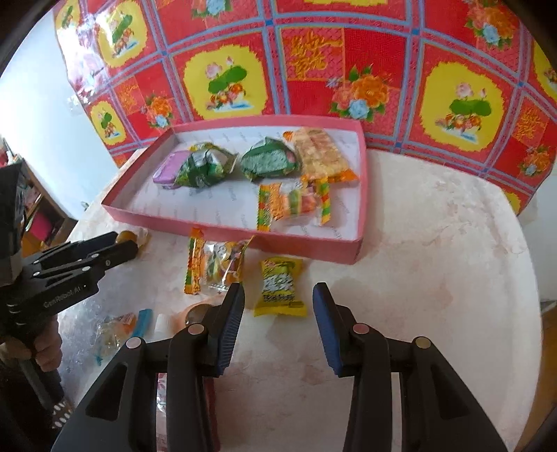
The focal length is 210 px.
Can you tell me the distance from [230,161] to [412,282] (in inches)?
7.72

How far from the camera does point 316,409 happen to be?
0.312ft

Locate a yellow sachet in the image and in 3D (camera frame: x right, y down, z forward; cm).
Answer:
(282,287), at (0.2, 3.3, 12.8)

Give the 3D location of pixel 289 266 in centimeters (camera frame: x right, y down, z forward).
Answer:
(0.7, 2.2, 13.8)

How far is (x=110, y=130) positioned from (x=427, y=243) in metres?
0.544

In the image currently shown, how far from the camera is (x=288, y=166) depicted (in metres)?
0.188

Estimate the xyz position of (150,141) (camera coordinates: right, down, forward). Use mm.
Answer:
(-239, -169, 318)

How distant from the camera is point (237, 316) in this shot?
3.95 inches

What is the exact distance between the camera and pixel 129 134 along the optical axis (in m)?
0.305

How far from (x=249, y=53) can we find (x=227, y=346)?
0.266 m

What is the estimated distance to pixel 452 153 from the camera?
193 mm

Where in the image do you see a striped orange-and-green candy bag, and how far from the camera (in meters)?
(289,203), 0.160 meters

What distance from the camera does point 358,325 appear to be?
0.076m

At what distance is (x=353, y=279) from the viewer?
14.5 cm

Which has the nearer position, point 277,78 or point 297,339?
point 297,339

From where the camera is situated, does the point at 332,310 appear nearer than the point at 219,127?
Yes

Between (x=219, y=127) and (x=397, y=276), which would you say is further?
(x=219, y=127)

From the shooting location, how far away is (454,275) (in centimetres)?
12.8

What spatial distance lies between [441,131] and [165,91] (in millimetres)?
371

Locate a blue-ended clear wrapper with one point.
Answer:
[122,327]

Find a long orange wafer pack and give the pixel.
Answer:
(320, 153)
